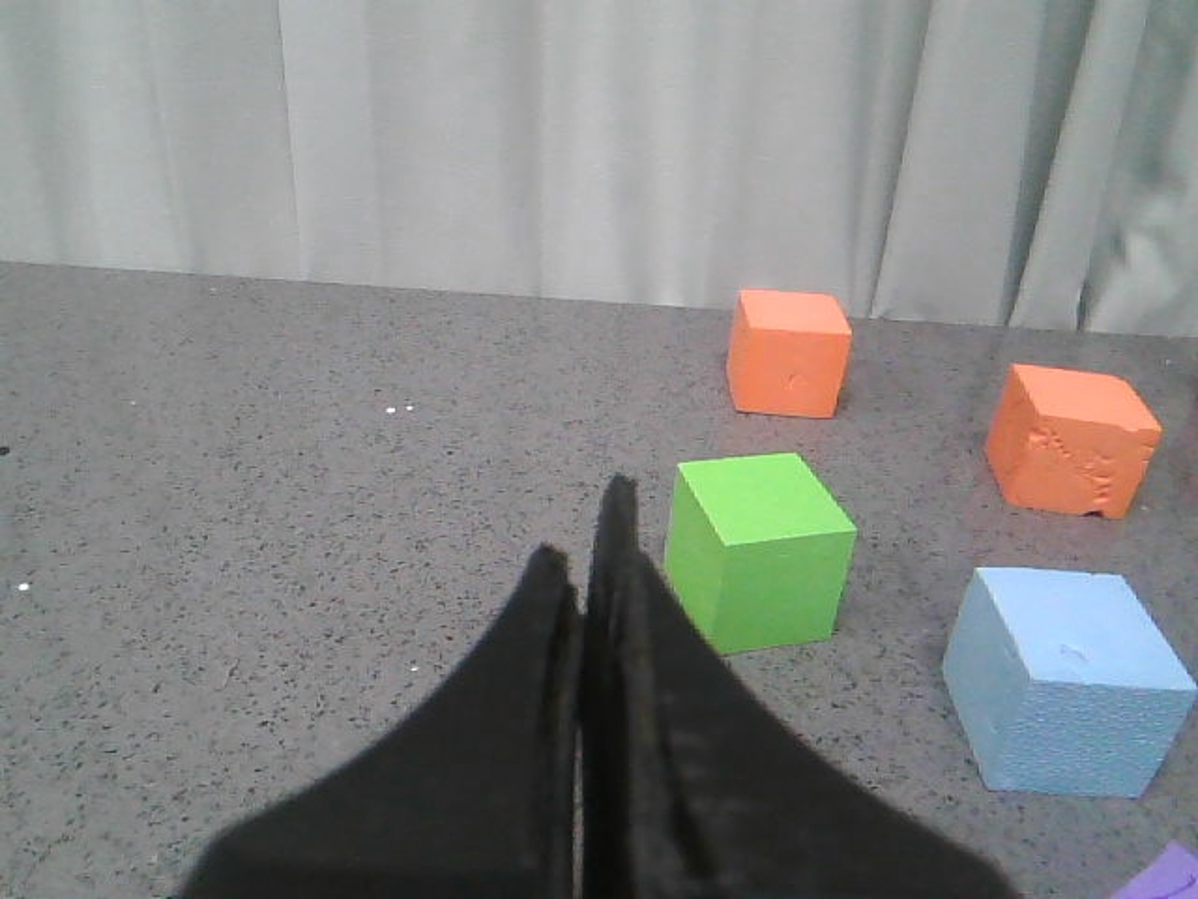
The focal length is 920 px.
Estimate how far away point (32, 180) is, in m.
0.678
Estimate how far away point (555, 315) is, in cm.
68.7
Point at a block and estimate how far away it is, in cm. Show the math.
Pixel: (1071, 692)
Opposite edges: (1062, 793), (1077, 571)
Size in the image = sqrt((1077 - 1062)**2 + (793 - 571)**2) = 223 px
Actual size ~ 8.4 cm
Distance from the camera = focal length * actual size / size in the image = 920 * 8.4 / 223 = 34.7 cm
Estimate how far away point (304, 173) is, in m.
0.670
